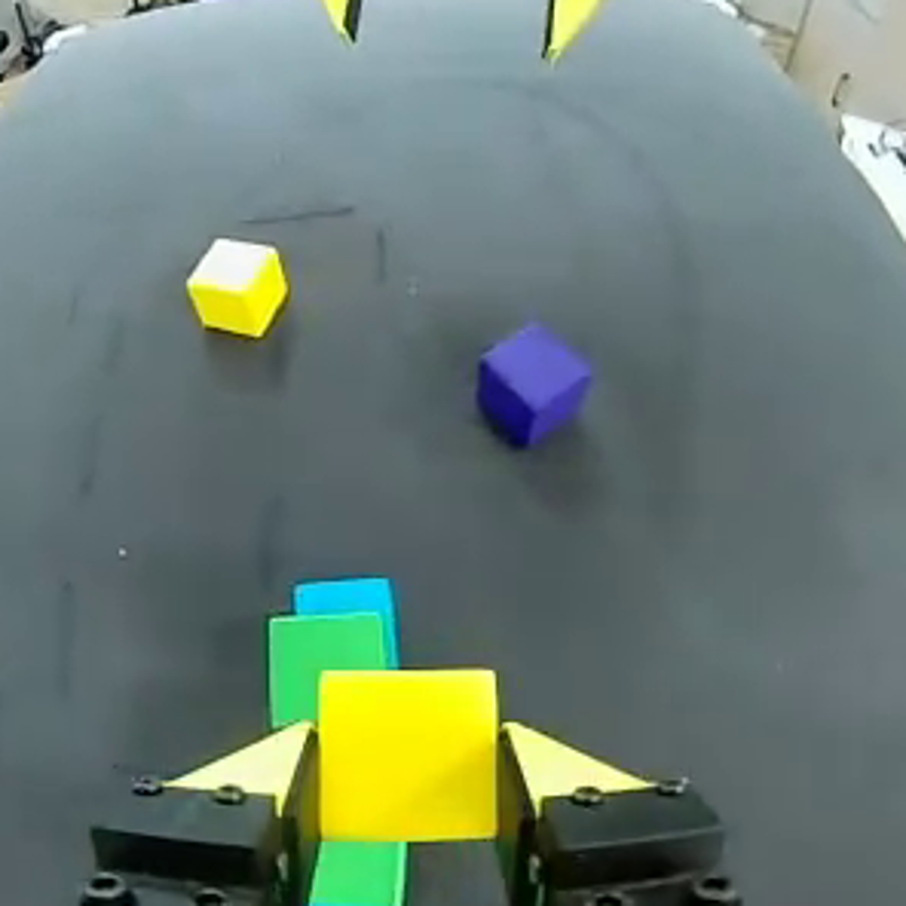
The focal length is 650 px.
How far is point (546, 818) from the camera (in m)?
0.075
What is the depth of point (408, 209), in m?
0.316
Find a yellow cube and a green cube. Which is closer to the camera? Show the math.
Yellow cube: at (408, 736), depth ≈ 10.5 cm
Green cube: at (304, 644), depth ≈ 16.5 cm
Compare the depths: 10.5 < 16.5
Closer: yellow cube
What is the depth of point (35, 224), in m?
0.335
